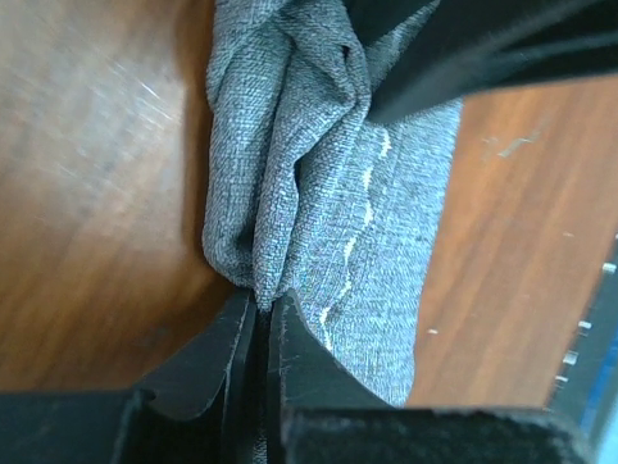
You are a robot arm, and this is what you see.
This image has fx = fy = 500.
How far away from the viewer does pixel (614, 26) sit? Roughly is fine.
approx. 88 millimetres
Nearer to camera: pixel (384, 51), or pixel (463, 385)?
pixel (384, 51)
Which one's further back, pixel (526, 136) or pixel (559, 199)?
pixel (559, 199)
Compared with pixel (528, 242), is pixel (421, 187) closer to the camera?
yes
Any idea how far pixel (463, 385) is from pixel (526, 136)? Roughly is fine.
approx. 125 millimetres
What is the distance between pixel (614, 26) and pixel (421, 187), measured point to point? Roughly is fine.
approx. 81 millimetres
